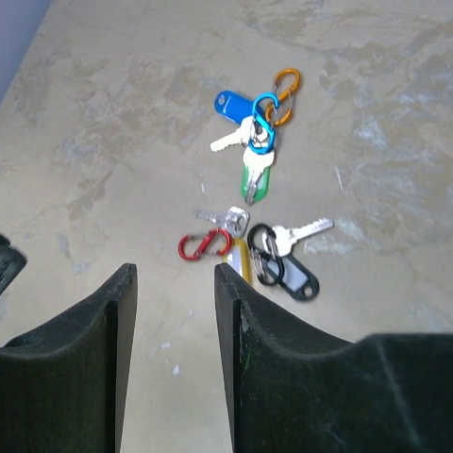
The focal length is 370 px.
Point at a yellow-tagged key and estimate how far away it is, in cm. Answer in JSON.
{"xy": [238, 257], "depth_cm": 29.5}
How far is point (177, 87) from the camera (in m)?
0.381
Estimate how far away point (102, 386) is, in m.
0.080
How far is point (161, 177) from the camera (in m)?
0.362
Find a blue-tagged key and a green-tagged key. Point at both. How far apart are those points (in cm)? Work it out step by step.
Blue-tagged key: pixel (235, 108), depth: about 32.3 cm
Green-tagged key: pixel (257, 164), depth: about 30.7 cm
Difference across the image: about 5.5 cm
Depth difference = 32.3 - 30.7 = 1.6 cm
Straight-line distance = sqrt(difference across the image^2 + depth difference^2) = sqrt(5.5^2 + 1.6^2) = 5.7 cm
